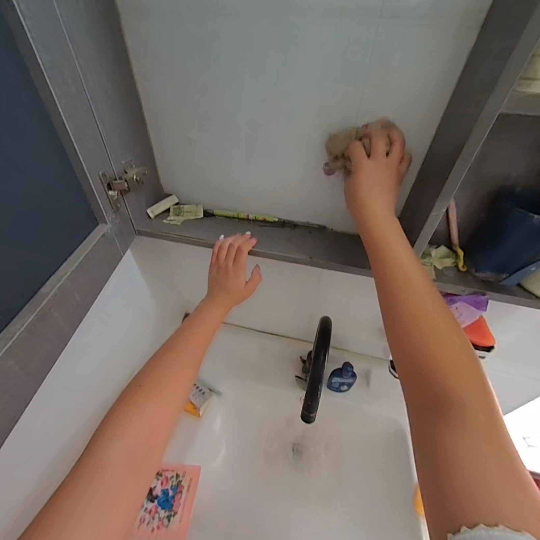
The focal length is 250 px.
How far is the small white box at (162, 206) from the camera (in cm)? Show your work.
Edge pixels: (148, 215), (177, 197)
Physical size ≈ 6.6 cm
Apparent size = sqrt((177 - 148)^2 + (215 - 197)^2) = 34 px
Distance = focal length * physical size / apparent size = 250 * 6.6 / 34 = 48.5 cm
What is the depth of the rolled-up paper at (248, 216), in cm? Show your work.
Edge pixels: (209, 211), (278, 220)
Physical size ≈ 13.3 cm
Apparent size = sqrt((278 - 209)^2 + (220 - 211)^2) = 70 px
Distance = focal length * physical size / apparent size = 250 * 13.3 / 70 = 47.5 cm
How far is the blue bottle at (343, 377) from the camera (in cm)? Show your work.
Edge pixels: (344, 361), (344, 392)
Physical size ≈ 7.5 cm
Apparent size = 392 - 361 = 31 px
Distance = focal length * physical size / apparent size = 250 * 7.5 / 31 = 60.5 cm
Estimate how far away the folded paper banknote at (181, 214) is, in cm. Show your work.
Edge pixels: (166, 217), (203, 217)
Physical size ≈ 7.1 cm
Apparent size = 203 - 166 = 37 px
Distance = focal length * physical size / apparent size = 250 * 7.1 / 37 = 48.0 cm
